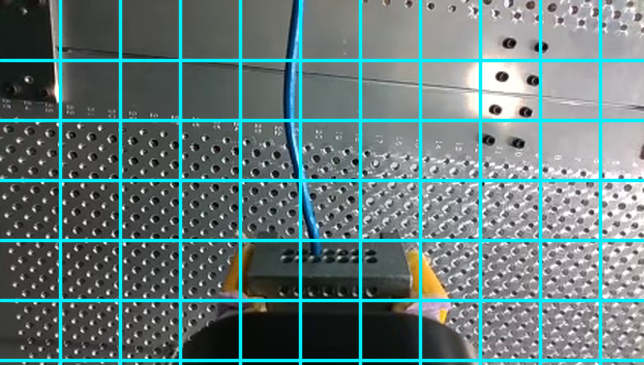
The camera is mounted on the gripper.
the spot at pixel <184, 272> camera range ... 49cm
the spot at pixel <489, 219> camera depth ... 48cm
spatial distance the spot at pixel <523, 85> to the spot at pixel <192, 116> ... 32cm
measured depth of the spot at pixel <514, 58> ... 43cm
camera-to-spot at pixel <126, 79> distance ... 43cm
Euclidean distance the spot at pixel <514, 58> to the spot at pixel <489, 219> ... 16cm
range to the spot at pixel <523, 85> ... 44cm
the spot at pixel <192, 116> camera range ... 44cm
